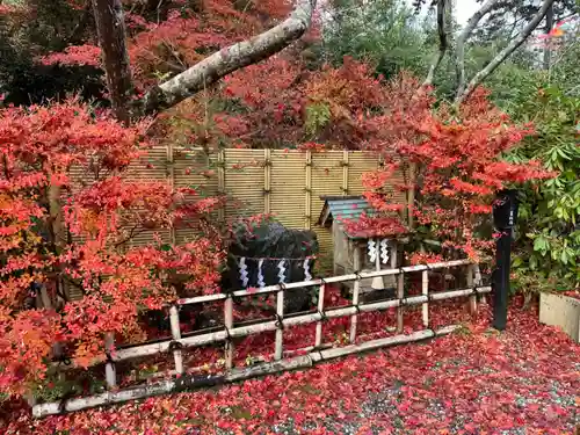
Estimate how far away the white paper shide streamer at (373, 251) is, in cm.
536.7
